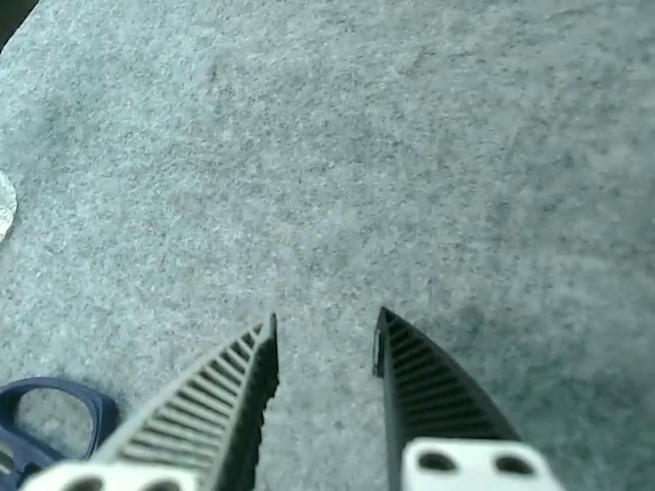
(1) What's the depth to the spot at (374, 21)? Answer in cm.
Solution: 21 centimetres
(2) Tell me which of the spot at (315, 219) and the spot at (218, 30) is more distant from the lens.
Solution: the spot at (218, 30)
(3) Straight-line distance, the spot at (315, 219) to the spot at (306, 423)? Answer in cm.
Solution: 8 centimetres
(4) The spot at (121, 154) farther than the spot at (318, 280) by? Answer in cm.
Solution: 6 centimetres
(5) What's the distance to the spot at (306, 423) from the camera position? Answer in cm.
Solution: 17 centimetres
